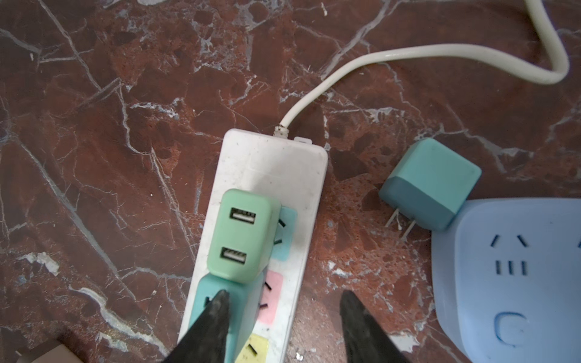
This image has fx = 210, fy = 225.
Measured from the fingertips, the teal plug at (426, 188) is 11.0 cm away.
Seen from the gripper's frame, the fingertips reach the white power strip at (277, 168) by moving 0.2 cm to the left, 3.1 cm up and 7.2 cm forward.
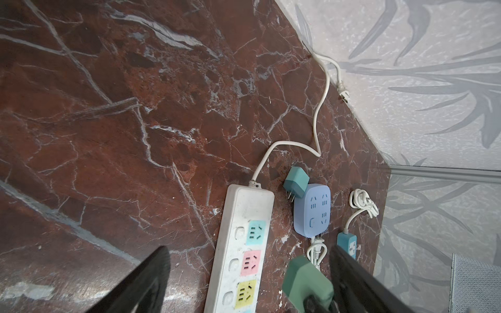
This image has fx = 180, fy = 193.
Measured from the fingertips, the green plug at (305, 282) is 12.9 cm away.
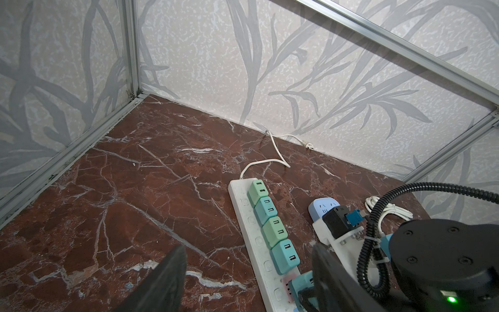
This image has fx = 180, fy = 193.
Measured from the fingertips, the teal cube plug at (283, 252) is 23.8 cm away.
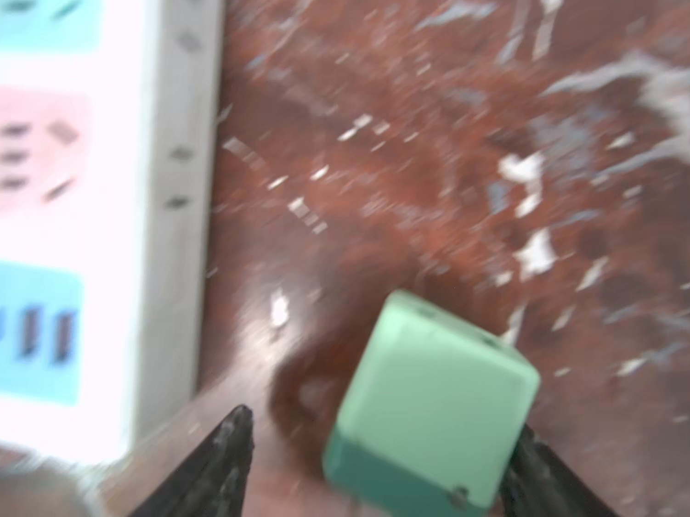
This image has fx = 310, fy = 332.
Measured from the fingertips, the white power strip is 12.0 cm away.
